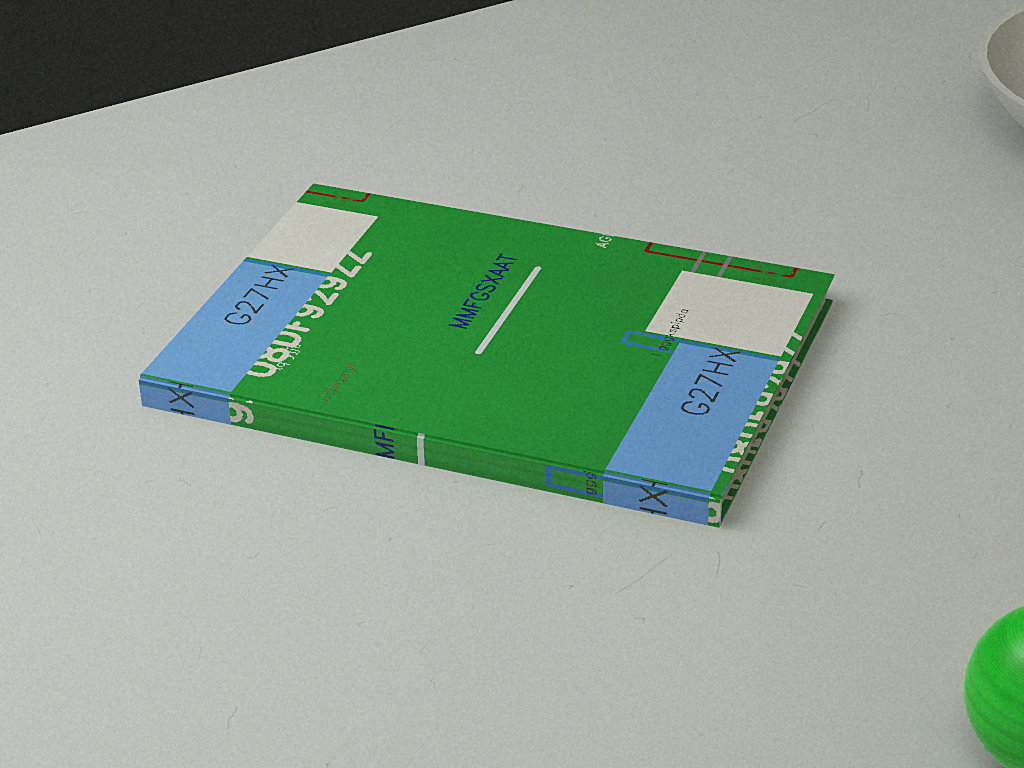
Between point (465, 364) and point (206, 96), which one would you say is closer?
point (465, 364)

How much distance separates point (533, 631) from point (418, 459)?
3.17 inches

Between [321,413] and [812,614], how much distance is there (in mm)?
155

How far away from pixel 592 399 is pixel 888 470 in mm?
86

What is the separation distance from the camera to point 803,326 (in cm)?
71.1

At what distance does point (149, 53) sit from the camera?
235.0 centimetres

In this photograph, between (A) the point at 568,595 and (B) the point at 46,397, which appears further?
(B) the point at 46,397

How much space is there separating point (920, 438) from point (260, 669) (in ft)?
0.670

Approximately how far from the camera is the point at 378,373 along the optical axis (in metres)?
0.695

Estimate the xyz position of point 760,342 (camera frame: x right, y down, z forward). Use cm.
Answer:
(7.4, -1.2, 70.5)

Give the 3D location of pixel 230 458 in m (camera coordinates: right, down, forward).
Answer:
(-0.080, 0.021, 0.679)

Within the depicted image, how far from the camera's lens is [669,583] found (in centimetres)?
62.9

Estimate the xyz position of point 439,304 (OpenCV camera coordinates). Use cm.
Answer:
(-2.2, -2.4, 72.6)

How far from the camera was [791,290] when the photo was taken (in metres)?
0.728

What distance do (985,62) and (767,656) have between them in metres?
0.289

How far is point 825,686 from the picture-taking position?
59.4 cm

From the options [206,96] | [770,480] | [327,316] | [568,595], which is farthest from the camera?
[206,96]

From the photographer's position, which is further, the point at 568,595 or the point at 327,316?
the point at 327,316

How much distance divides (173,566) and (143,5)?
6.159 feet

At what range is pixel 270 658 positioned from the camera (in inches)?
23.90

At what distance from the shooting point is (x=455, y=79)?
873mm

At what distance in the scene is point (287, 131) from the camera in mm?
842

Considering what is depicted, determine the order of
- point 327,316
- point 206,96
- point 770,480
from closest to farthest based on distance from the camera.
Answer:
point 770,480, point 327,316, point 206,96
